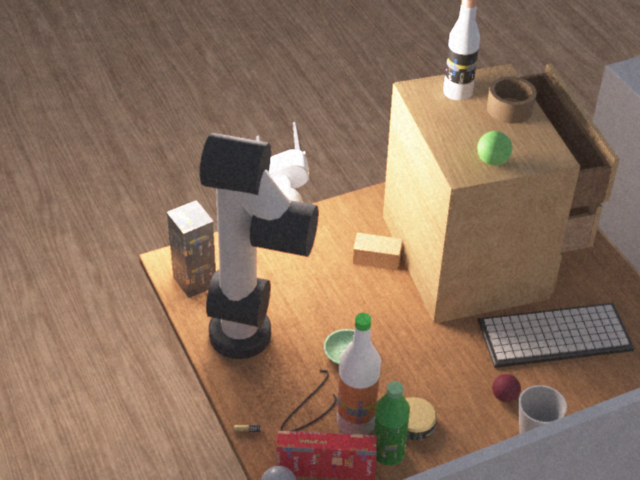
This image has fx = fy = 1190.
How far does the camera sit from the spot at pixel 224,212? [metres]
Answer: ~2.21 m.
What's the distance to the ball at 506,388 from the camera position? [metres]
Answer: ~2.34 m.
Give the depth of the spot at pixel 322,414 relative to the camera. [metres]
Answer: ~2.34 m.
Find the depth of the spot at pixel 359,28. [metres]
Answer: ~4.90 m.
